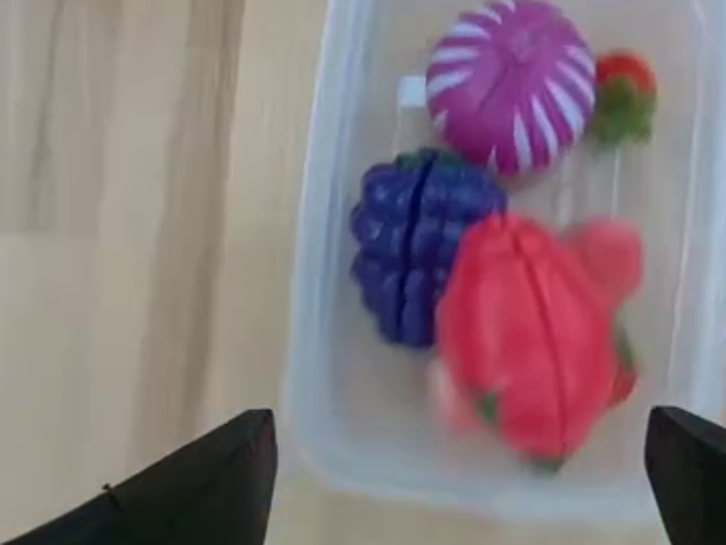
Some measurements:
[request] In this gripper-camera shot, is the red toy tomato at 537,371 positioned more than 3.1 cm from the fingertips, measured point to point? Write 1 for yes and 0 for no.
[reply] 1
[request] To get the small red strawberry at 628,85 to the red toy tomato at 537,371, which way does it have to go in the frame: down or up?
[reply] Down.
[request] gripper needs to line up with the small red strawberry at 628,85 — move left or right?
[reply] Right.
